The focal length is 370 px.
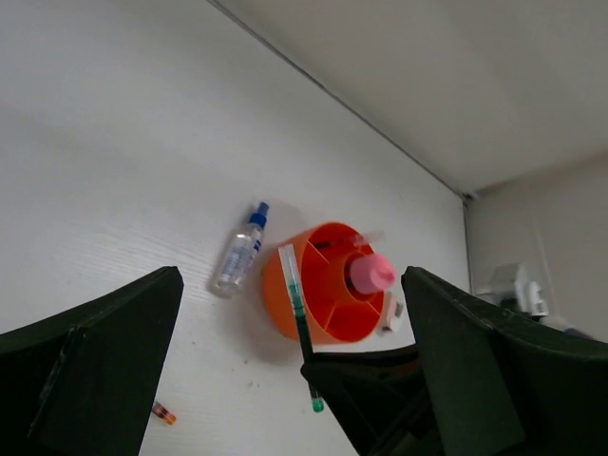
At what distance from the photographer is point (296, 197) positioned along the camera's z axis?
564 millimetres

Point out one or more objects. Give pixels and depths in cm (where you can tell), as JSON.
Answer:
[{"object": "pink tube", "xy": [370, 274], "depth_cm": 39.8}, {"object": "thin pale pen", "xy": [356, 238], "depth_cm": 48.3}, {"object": "organiser", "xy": [286, 313]}]

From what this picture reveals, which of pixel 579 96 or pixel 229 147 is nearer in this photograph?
pixel 229 147

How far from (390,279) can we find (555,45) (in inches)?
18.93

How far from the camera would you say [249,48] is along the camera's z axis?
0.579m

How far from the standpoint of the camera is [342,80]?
0.690 metres

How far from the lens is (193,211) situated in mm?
444

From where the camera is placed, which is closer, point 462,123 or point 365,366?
point 365,366

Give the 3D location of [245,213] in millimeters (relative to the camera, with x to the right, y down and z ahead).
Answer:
(-81, -27, 494)

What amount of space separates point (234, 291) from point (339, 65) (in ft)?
1.472

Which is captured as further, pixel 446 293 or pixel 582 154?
pixel 582 154

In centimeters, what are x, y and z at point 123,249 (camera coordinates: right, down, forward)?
(-18.9, 1.6, 38.1)

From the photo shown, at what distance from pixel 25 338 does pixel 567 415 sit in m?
0.103

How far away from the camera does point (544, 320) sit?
191 mm

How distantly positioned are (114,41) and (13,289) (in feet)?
0.980

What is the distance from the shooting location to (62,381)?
7.8 cm

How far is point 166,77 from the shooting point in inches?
18.37

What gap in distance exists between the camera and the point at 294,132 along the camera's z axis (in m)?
0.599
